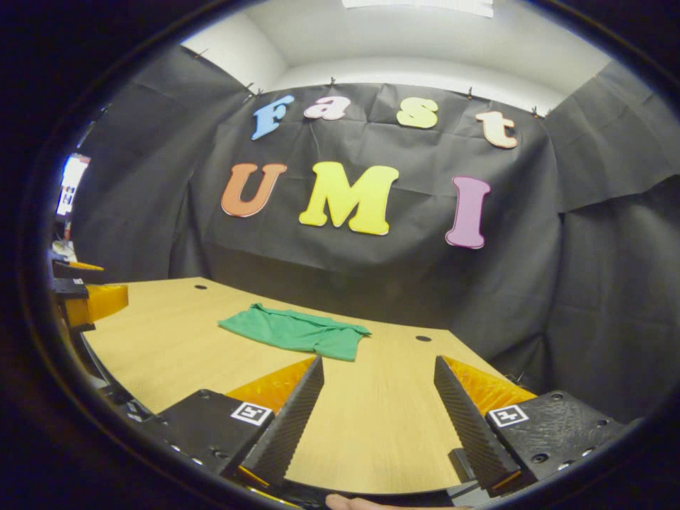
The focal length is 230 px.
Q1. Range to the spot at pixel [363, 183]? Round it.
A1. About 86 cm from the camera.

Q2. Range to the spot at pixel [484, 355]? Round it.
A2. About 66 cm from the camera.

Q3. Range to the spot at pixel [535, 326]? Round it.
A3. About 58 cm from the camera.

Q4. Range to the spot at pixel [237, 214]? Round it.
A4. About 95 cm from the camera.

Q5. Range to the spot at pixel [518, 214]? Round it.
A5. About 68 cm from the camera.

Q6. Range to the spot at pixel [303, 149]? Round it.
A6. About 96 cm from the camera.

